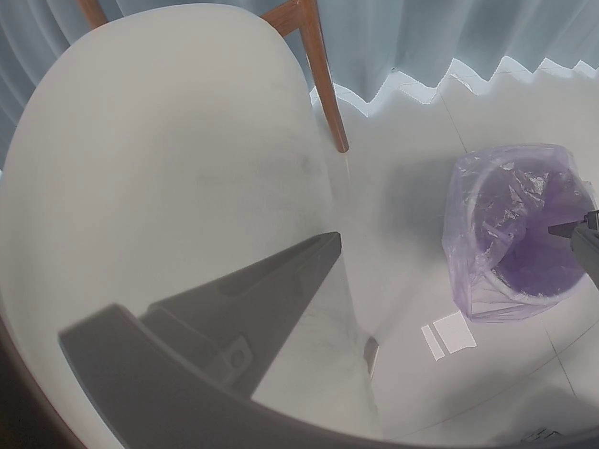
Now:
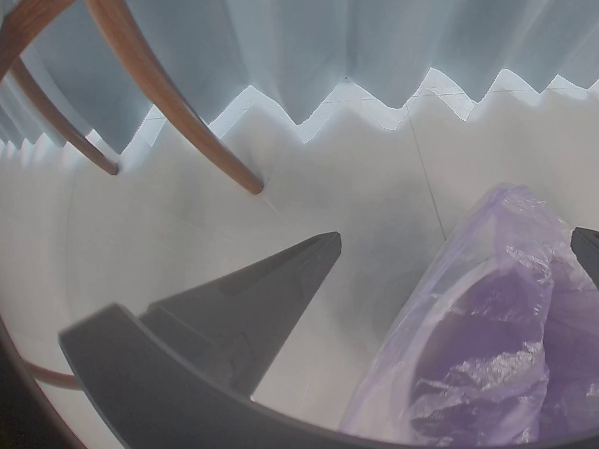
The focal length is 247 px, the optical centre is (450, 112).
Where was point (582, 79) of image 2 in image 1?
[566, 61]
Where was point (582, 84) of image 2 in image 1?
[567, 65]
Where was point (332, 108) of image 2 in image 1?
[385, 91]
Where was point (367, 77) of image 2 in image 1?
[412, 67]
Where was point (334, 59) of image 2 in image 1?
[390, 56]
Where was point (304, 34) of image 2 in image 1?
[379, 41]
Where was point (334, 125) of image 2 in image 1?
[389, 102]
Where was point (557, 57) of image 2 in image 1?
[544, 45]
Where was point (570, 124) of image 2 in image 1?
[557, 96]
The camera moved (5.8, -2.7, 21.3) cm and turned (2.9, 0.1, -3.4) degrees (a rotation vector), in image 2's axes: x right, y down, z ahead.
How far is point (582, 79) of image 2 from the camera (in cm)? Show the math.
Same point in image 1: (566, 61)
Lens distortion: too large to triangulate
Depth by eye ≈ 70.6 cm
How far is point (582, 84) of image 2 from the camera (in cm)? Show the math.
Same point in image 1: (567, 65)
Lens distortion: too large to triangulate
Depth by eye ≈ 72.8 cm
